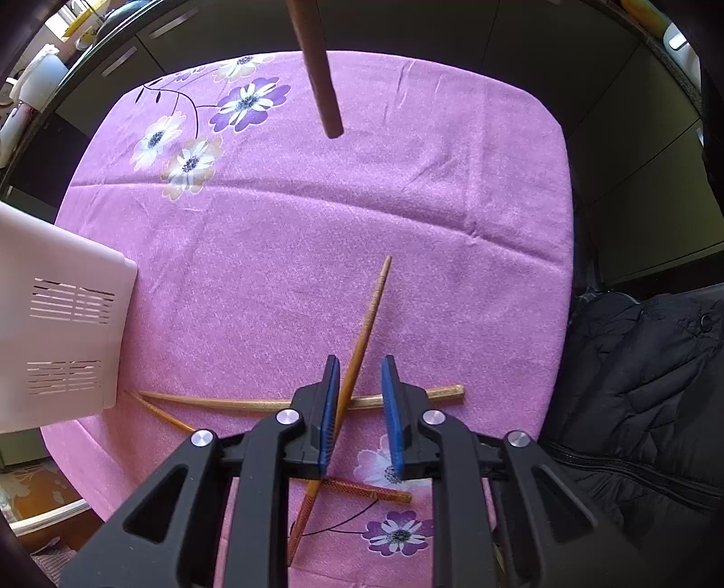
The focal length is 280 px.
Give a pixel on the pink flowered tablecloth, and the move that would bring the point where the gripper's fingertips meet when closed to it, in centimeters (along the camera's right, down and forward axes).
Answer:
(317,203), offset (-2.5, -9.2, 3.3)

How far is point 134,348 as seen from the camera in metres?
0.162

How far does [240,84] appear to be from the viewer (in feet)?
0.618

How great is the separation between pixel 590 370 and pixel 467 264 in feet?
0.633

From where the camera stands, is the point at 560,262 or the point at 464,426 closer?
the point at 464,426

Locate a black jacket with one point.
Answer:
(642,384)

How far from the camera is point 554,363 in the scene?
14.0cm

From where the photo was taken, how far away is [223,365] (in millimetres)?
155

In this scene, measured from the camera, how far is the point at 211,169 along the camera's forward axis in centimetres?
17.5

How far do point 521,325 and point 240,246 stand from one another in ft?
0.591

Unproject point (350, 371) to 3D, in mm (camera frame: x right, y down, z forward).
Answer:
(-5, 40, 148)

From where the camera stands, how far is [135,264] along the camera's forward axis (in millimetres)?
167

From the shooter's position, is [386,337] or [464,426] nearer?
[464,426]

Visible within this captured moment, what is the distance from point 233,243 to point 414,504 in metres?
0.202

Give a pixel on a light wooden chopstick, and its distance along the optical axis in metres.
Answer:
(369, 316), 0.152 metres

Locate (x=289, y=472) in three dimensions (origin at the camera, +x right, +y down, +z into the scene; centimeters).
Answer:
(-2.0, 4.9, 6.5)

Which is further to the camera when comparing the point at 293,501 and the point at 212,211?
the point at 212,211

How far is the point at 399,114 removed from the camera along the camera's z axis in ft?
0.556

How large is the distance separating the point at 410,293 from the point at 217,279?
120 millimetres

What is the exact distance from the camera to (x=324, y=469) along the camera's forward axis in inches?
2.59
